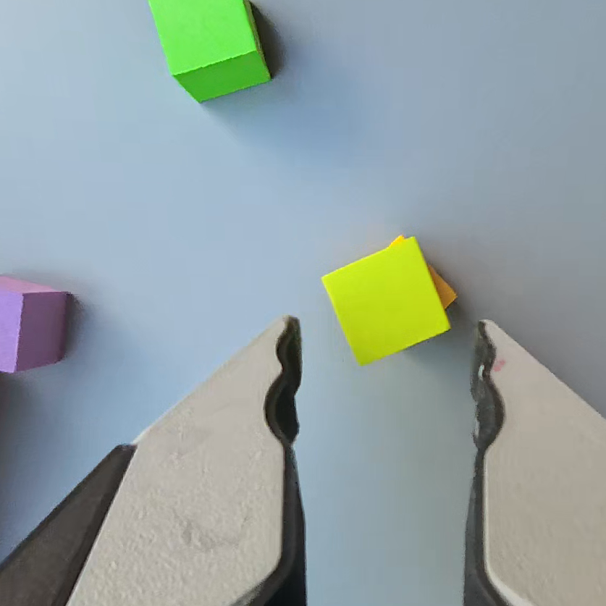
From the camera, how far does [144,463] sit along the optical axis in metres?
0.09

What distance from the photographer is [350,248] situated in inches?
7.81

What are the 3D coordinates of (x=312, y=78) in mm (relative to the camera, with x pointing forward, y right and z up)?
(198, 5, 70)

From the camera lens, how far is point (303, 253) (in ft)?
0.66

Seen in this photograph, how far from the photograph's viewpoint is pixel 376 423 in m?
0.20

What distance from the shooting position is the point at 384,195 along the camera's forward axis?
196mm

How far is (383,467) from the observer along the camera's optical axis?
0.20 metres

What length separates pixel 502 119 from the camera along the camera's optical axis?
19.0 cm

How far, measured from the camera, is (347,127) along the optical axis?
0.647 feet

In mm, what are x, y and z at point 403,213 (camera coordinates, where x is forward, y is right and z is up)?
(196, 35, 29)

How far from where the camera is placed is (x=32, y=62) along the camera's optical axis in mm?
211
